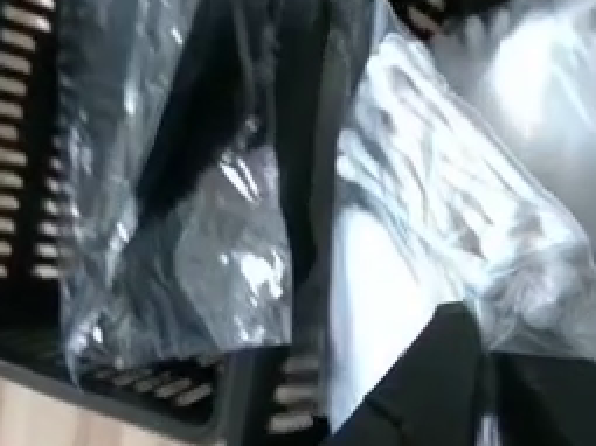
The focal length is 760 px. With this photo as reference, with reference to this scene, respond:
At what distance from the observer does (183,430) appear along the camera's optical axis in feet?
0.554

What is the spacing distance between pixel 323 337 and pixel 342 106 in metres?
0.047

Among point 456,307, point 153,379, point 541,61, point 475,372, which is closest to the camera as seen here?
point 475,372

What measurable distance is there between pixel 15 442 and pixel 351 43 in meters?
0.194

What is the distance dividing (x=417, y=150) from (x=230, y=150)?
0.172 feet

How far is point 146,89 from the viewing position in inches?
6.86

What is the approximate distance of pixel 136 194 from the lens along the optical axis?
177 millimetres

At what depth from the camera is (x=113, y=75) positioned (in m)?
0.182

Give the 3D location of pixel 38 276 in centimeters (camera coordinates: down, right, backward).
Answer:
(1.6, -7.7, -24.4)

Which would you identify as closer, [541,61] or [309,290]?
[541,61]

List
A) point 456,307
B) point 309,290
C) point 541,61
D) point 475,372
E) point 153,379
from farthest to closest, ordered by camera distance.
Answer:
point 153,379, point 309,290, point 541,61, point 456,307, point 475,372

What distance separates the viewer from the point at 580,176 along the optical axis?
0.116 m

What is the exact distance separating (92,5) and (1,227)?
0.275 ft

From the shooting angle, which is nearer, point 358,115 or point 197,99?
point 358,115

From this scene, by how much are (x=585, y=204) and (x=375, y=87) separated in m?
0.044

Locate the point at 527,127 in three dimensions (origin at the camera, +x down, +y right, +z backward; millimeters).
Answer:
(-16, 38, -123)

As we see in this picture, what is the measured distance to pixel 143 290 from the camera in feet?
0.587

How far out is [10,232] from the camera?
241mm

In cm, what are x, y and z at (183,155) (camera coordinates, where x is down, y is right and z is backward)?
(-1.5, -2.5, -17.7)

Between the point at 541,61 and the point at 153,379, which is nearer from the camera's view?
the point at 541,61

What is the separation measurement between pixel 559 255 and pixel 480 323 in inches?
0.76

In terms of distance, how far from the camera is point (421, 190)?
12.6 cm

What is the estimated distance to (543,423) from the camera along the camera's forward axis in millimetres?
70
